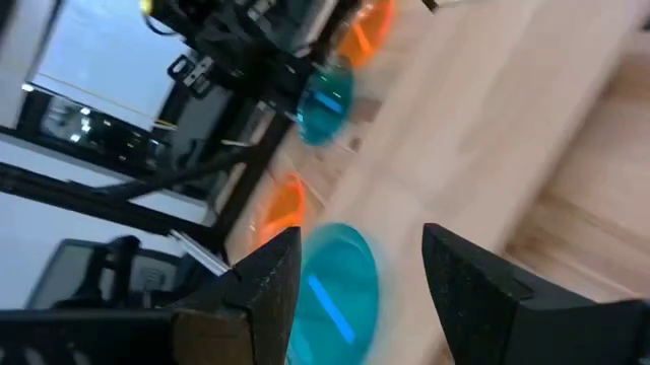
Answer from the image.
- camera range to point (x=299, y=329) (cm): 33.8
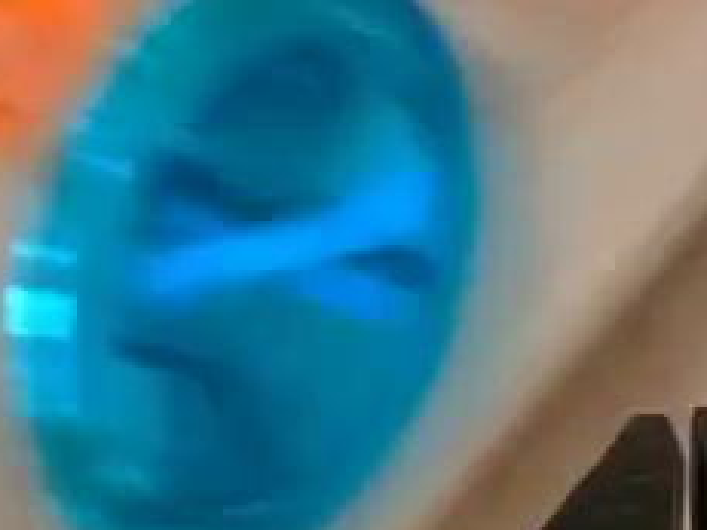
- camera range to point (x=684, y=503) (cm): 7.9
